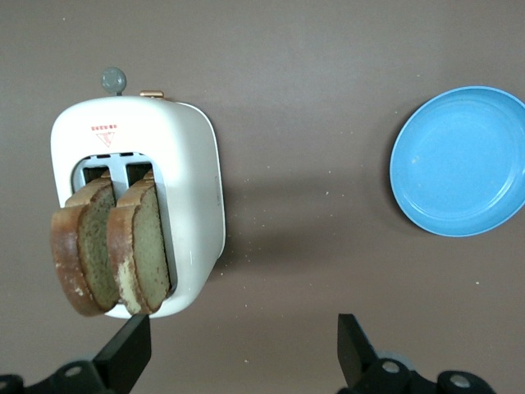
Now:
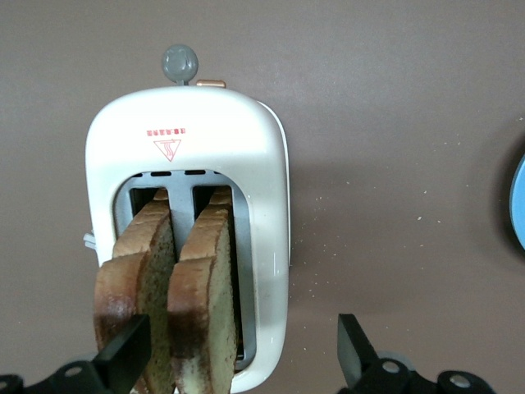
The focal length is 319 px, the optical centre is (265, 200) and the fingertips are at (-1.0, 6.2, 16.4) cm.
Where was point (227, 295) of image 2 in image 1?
[156, 238]
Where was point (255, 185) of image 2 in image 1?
[167, 161]
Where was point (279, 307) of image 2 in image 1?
[191, 247]
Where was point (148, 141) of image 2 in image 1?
[92, 134]
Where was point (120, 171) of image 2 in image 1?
[75, 156]
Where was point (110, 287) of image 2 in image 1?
[60, 222]
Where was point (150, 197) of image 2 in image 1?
[99, 175]
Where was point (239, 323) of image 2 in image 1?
[167, 263]
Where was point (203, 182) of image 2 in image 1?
[132, 161]
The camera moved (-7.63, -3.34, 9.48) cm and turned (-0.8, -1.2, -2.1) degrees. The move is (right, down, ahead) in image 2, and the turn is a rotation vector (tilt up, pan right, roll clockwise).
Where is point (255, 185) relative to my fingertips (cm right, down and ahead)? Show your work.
Same point in image 1: (167, 161)
Lens distortion: small
Corrected for the turn = (167, 161) rotated by (0.8, 1.2, 2.1) degrees = (176, 153)
Parallax in x = 176 - 255 = -79 px
Pixels from centre = 176 - 265 = -89 px
Depth = (focal length · move right - pixels from centre · move ahead) / parallax = (319 · (-7.63) - (-89) · 9.48) / (-79) = (-2433.97 - (-843.72)) / (-79) = -1590.25 / (-79) = 20.1 cm
Right of the camera = (x - centre x) · depth / focal length = (255 - 265) · 20.1 / 319 = -0.6 cm
Down from the camera = (y - centre y) · depth / focal length = (185 - 200) · 20.1 / 319 = -0.9 cm
From the fingertips = (right, down, depth) - fingertips = (-0.6, -0.9, 20.1) - (-1.0, 6.2, 16.4) = (0.4, -7.1, 3.7) cm
If I closed now, would that point be between the fingertips? no
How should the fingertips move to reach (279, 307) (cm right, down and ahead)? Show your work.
Same point in image 1: (191, 247)
Lens distortion: small
Corrected for the turn = (191, 247) rotated by (0.8, 1.2, 2.1) degrees = (197, 240)
Parallax in x = 197 - 279 = -82 px
Pixels from centre = 197 - 265 = -68 px
Depth = (focal length · move right - pixels from centre · move ahead) / parallax = (319 · (-7.63) - (-68) · 9.48) / (-82) = (-2433.97 - (-644.64)) / (-82) = -1789.33 / (-82) = 21.8 cm
Right of the camera = (x - centre x) · depth / focal length = (279 - 265) · 21.8 / 319 = 1.0 cm
Down from the camera = (y - centre y) · depth / focal length = (307 - 200) · 21.8 / 319 = 7.3 cm
From the fingertips = (right, down, depth) - fingertips = (1.0, 7.3, 21.8) - (-1.0, 6.2, 16.4) = (2.0, 1.1, 5.4) cm
If I closed now, would that point be between the fingertips? no
